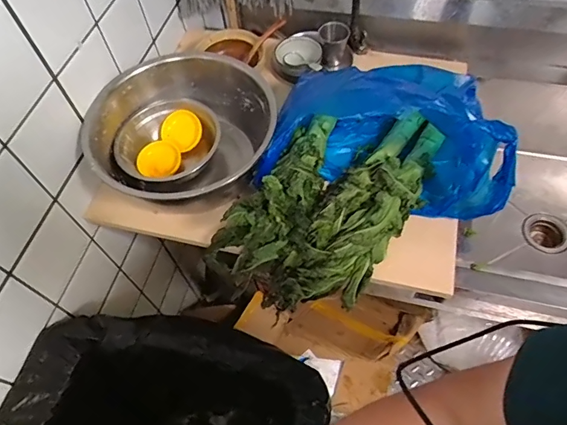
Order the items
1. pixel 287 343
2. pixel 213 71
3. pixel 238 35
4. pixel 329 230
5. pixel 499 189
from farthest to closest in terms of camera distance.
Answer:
1. pixel 287 343
2. pixel 238 35
3. pixel 213 71
4. pixel 329 230
5. pixel 499 189

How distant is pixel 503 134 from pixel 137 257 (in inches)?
33.91

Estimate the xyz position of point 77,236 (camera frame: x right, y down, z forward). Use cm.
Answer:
(-40.9, 4.9, 86.9)

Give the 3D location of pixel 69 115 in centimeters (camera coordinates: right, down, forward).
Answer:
(-38.3, -17.4, 78.1)

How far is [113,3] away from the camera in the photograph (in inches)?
35.09

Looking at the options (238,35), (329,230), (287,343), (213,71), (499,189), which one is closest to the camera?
(499,189)

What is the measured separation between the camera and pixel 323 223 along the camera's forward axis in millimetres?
787

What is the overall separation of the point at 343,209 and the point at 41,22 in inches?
25.02

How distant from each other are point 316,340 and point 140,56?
0.910 metres

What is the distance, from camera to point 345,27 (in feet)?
3.241

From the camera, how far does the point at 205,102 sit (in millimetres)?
943

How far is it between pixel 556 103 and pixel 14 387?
4.189ft

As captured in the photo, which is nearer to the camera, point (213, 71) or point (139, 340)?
point (139, 340)

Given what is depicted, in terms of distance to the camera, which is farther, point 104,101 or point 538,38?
point 538,38

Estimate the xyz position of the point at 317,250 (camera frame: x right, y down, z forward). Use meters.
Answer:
(0.060, 0.066, 0.759)

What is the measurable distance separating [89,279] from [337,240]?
0.534 m

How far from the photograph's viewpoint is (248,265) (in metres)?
0.795

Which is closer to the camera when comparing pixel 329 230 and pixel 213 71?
pixel 329 230

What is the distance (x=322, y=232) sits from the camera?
0.780m

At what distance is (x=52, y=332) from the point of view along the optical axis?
2.638 ft

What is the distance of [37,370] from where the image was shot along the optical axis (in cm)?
76.7

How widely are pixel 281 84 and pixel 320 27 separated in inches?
6.39

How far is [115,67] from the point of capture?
872 millimetres
